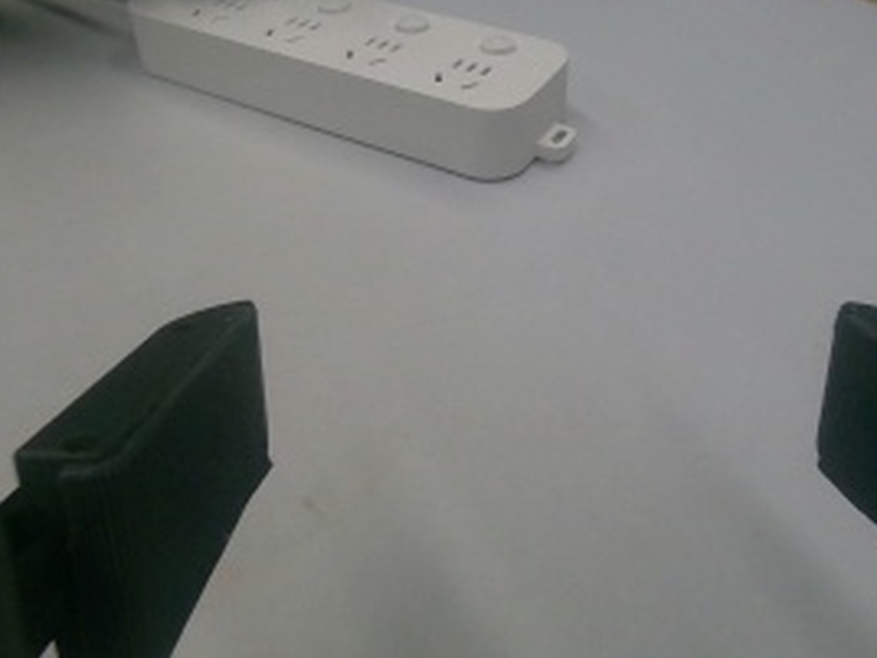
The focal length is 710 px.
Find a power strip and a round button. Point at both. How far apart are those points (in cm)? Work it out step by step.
Power strip: at (433, 86), depth: about 26.6 cm
Round button: at (495, 44), depth: about 29.0 cm
Difference across the image: about 3.5 cm
Depth difference = 29.0 - 26.6 = 2.4 cm
Distance = sqrt(difference across the image^2 + depth difference^2) = sqrt(3.5^2 + 2.4^2) = 4.2 cm
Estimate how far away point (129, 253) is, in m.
0.24
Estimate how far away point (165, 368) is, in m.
0.07
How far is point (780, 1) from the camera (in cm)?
42.4
